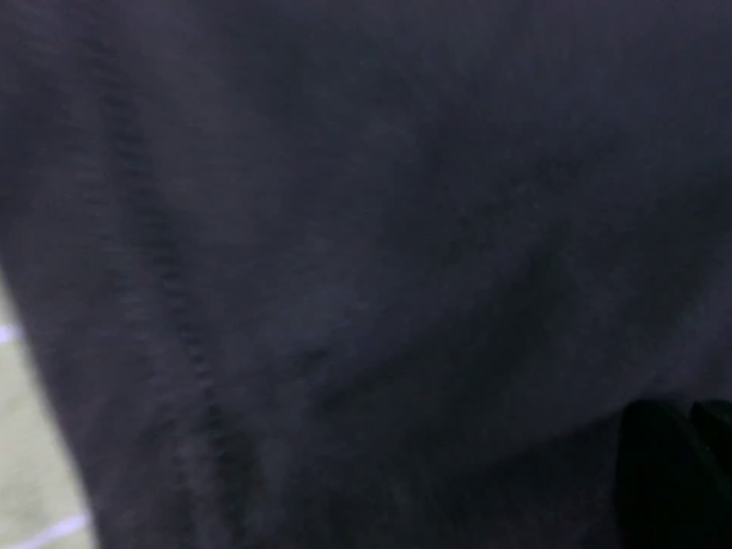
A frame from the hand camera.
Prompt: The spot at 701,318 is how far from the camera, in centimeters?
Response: The camera is 14.1 centimeters from the spot at 701,318.

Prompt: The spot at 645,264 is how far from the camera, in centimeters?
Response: The camera is 13.9 centimeters from the spot at 645,264.

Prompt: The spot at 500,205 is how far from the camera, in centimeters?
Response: The camera is 13.1 centimeters from the spot at 500,205.

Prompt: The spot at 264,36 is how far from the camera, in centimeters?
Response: The camera is 10.8 centimeters from the spot at 264,36.

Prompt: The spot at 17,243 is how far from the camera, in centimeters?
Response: The camera is 10.7 centimeters from the spot at 17,243.

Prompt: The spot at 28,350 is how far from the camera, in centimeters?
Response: The camera is 11.2 centimeters from the spot at 28,350.

